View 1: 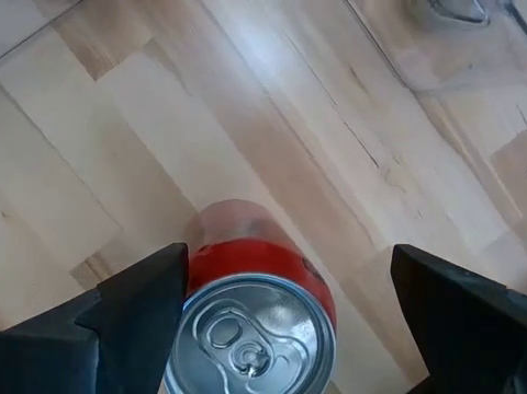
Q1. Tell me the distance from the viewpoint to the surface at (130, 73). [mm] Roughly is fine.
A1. 207 millimetres

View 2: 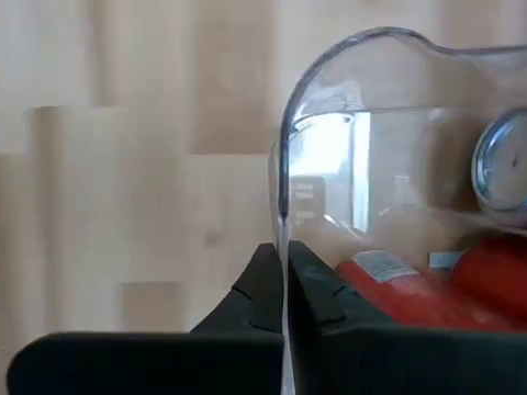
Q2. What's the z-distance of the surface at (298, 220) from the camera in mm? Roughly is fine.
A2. 203 millimetres

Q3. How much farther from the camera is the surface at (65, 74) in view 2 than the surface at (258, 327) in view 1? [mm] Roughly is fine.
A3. 82 millimetres

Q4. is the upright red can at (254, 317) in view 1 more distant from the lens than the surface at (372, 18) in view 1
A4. no

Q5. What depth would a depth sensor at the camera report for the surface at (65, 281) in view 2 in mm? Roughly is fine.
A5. 197 millimetres

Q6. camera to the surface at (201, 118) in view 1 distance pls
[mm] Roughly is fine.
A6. 215 millimetres

